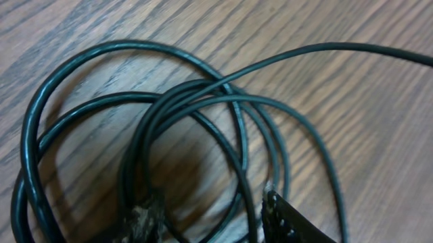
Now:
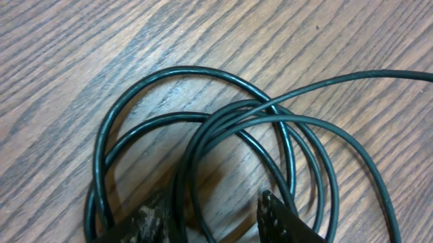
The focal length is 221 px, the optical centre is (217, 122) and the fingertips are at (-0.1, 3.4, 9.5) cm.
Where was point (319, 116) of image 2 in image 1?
[274, 97]
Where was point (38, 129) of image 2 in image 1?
out of view
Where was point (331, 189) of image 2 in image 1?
[284, 168]
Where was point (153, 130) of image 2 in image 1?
[100, 111]
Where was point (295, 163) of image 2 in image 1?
[248, 144]
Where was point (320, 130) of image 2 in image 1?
[275, 111]
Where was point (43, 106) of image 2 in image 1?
out of view
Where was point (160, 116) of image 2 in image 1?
[106, 96]
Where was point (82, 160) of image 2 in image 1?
[14, 147]
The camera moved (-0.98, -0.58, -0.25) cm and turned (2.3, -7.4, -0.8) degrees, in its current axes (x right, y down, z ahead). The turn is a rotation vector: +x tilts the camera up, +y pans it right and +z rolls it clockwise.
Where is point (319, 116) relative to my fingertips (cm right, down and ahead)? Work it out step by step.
Match in image 1: (274, 97)
Lens distortion: small, but the shift is too small to rely on once the turn is undone
Depth by eye ~ 13.5 cm
Right of the camera = (x - centre x) * depth / focal length = (319 - 217) * 13.5 / 221 = 6.2 cm
Down from the camera = (y - centre y) * depth / focal length = (116 - 122) * 13.5 / 221 = -0.4 cm
From the fingertips = (right, down, depth) - fingertips = (6.2, -0.4, 13.5) - (-0.1, 3.4, 9.5) = (6.3, -3.8, 4.0) cm
Between the fingers? no
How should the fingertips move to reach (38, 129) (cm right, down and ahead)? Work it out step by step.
Match in image 1: out of view, so can't triangulate
Depth by eye ~ 11.1 cm
Right of the camera = (x - centre x) * depth / focal length = (38 - 217) * 11.1 / 221 = -9.0 cm
Down from the camera = (y - centre y) * depth / focal length = (129 - 122) * 11.1 / 221 = 0.4 cm
From the fingertips = (right, down, depth) - fingertips = (-9.0, 0.4, 11.1) - (-0.1, 3.4, 9.5) = (-8.9, -3.0, 1.6) cm
Between the fingers? no
